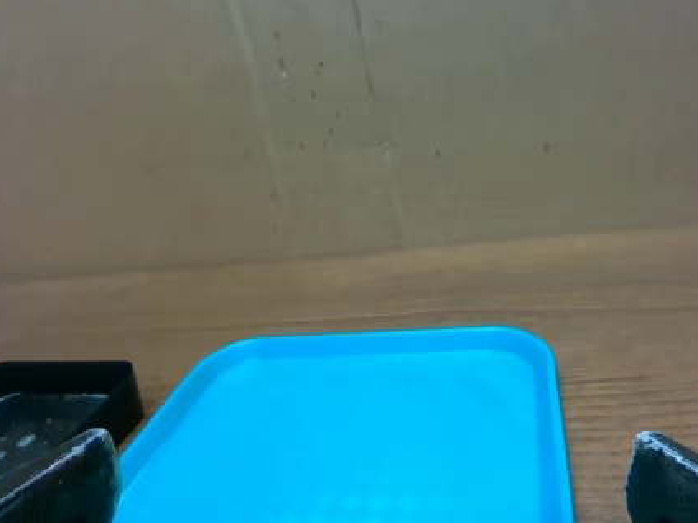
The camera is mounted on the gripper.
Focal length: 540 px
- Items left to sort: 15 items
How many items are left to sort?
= There are 15 items left to sort.
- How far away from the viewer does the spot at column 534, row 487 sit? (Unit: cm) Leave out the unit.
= 29
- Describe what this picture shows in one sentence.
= A bright blue tray sits on a wooden surface in front of a plain, marked wall, with a black container at the left and dark gripper fingers at the lower edges.
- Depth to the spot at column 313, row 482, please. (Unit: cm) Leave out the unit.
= 33
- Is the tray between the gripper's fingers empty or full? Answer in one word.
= Empty
